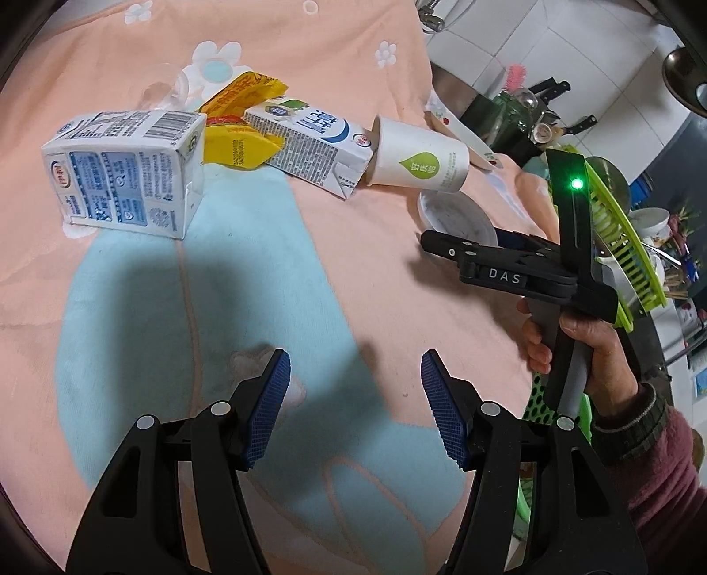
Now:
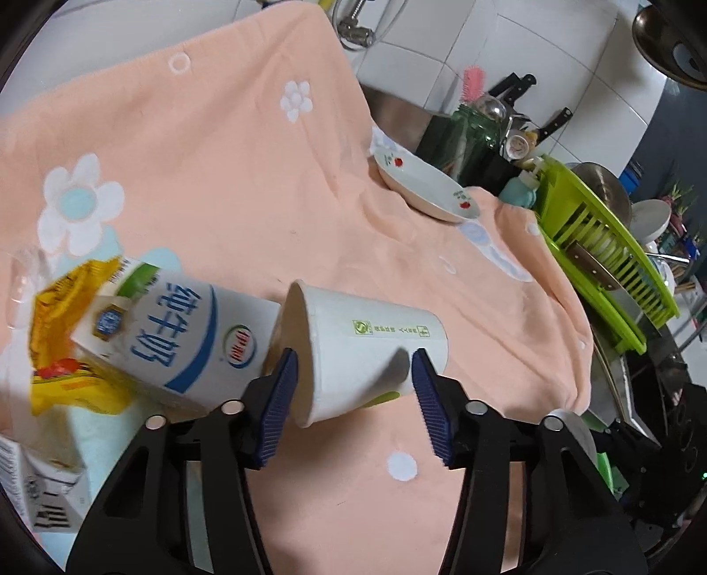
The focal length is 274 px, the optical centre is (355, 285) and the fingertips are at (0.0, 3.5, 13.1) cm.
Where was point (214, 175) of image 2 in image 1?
[320, 84]
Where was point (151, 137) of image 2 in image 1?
[283, 48]
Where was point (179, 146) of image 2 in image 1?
[300, 59]
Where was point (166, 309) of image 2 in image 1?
[317, 118]
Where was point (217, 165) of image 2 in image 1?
[324, 79]
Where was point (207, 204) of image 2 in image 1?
[315, 99]
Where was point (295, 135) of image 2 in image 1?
[380, 76]
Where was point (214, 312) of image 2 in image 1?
[347, 125]
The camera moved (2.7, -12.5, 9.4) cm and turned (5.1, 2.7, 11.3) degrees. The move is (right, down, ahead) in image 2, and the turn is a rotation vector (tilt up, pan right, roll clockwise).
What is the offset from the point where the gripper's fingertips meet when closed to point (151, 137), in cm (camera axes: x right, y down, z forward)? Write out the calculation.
In image 1: (283, 48)
Lens distortion: too large to triangulate
Depth by eye ~ 17.2 cm
Right of the camera ~ -19.0 cm
Down from the camera ~ -13.8 cm
Offset = (right, down, depth) - fingertips = (-19.0, -13.8, 17.2) - (0.0, 3.5, 13.1) = (-19.0, -17.3, 4.1) cm
Between the fingers? no
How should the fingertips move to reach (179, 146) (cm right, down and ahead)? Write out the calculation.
In image 1: (300, 59)
Lens distortion: too large to triangulate
Depth by eye ~ 19.5 cm
Right of the camera ~ -16.8 cm
Down from the camera ~ -13.3 cm
Offset = (right, down, depth) - fingertips = (-16.8, -13.3, 19.5) - (0.0, 3.5, 13.1) = (-16.8, -16.8, 6.4) cm
Between the fingers? no
